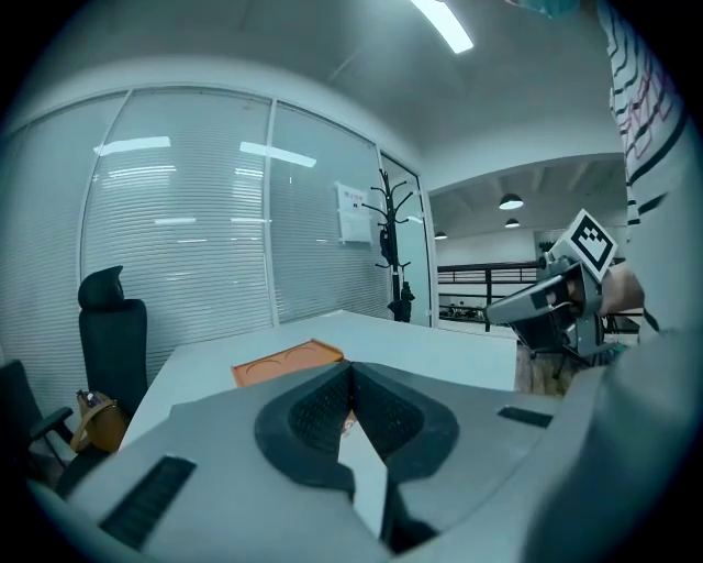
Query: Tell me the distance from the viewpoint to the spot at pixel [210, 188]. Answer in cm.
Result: About 65.9 cm
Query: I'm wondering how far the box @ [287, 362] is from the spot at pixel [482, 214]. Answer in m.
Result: About 4.468 m
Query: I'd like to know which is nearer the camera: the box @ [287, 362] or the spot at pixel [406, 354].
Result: The box @ [287, 362]
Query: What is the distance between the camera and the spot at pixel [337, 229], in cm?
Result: About 119.7 cm
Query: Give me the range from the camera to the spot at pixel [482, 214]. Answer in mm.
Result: About 3029 mm
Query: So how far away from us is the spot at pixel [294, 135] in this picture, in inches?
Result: About 37.5 in
